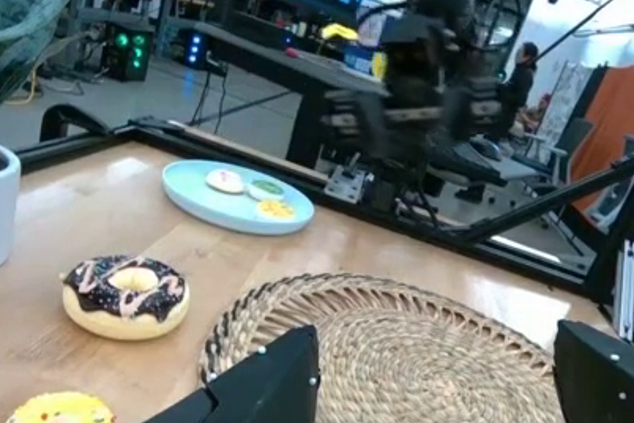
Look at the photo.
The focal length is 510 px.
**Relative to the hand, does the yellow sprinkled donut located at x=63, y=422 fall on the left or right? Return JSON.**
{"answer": "left"}

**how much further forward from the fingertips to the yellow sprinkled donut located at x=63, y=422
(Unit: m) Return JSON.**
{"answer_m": 0.114}

